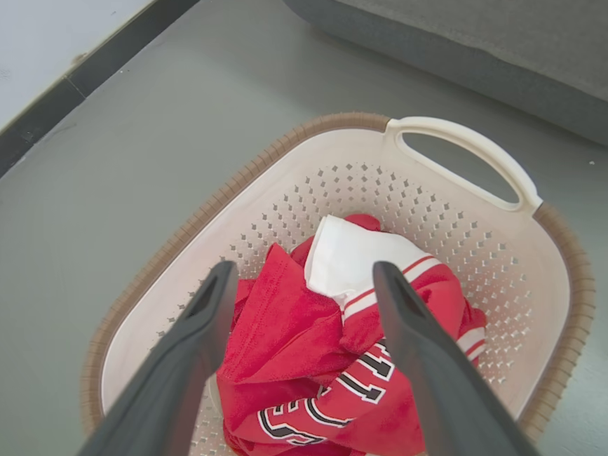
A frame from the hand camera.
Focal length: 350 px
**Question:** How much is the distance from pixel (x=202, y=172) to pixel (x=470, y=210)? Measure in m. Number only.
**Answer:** 0.359

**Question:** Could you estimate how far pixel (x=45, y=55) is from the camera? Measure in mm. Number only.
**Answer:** 505

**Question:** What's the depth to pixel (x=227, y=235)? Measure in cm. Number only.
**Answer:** 27.7

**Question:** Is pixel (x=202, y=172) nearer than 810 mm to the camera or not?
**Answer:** Yep.

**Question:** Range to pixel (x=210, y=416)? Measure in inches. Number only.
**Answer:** 12.1

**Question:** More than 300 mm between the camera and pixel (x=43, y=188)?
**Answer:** Yep.

